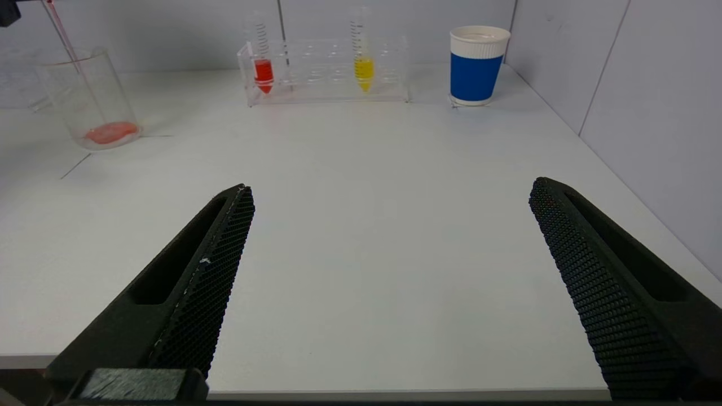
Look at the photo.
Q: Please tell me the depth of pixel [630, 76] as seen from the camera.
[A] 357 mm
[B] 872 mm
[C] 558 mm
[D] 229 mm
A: A
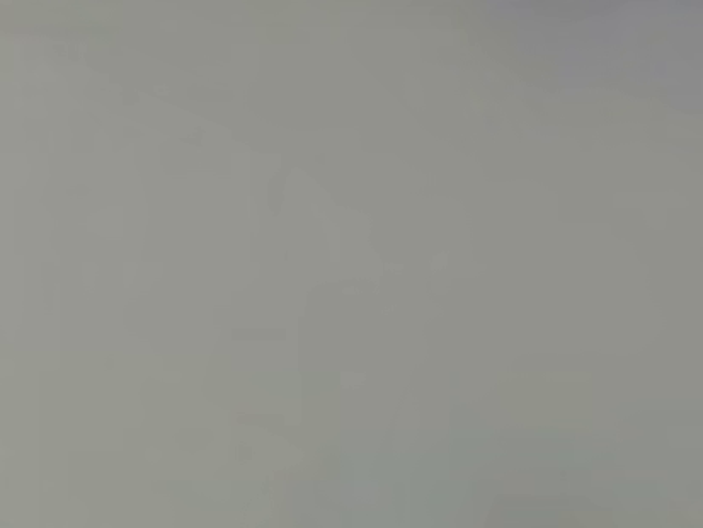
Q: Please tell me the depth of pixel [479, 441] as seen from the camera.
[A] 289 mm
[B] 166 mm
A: A
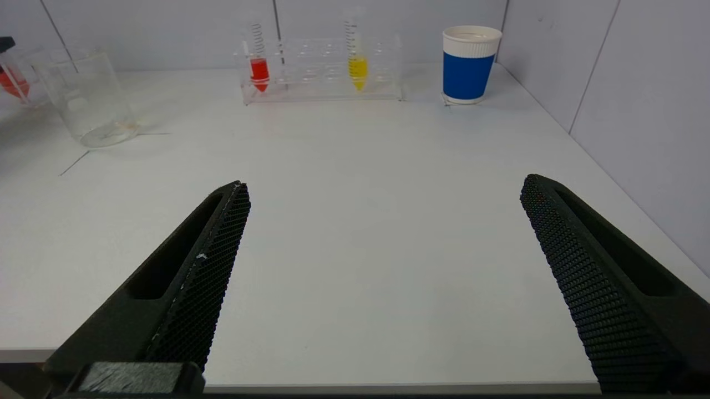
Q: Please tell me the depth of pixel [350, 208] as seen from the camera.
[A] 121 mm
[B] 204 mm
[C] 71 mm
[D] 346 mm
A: D
